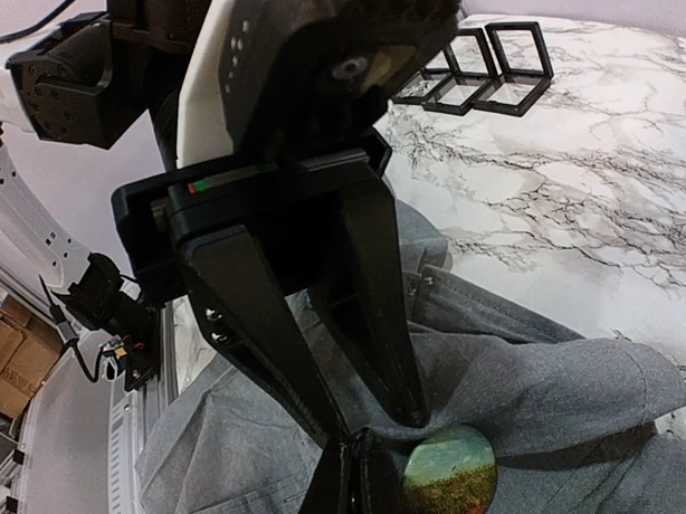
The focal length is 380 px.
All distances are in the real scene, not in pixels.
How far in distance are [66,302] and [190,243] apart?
41.3 cm

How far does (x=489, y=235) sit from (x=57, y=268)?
0.457m

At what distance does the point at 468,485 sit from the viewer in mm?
110

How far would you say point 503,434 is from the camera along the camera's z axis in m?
0.121

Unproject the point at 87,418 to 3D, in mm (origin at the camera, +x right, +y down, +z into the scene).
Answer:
(-387, 244, 452)

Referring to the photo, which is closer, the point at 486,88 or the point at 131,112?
the point at 131,112

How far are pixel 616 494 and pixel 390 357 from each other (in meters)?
0.134

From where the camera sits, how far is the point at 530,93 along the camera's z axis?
0.343 metres

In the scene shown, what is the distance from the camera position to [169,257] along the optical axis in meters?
0.117

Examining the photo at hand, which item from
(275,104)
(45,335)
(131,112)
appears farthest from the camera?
(45,335)

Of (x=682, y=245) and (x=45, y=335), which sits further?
(x=45, y=335)

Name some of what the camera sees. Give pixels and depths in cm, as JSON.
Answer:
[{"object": "brooch", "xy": [450, 474], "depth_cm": 11.3}]

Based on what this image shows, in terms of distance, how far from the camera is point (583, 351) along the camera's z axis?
0.396 feet

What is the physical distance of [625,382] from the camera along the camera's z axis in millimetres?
107

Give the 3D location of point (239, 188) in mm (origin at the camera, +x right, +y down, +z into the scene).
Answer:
(-31, -21, 111)

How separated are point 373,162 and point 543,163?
218mm

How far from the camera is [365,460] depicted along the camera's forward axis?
79 millimetres

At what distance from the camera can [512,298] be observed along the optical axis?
233mm
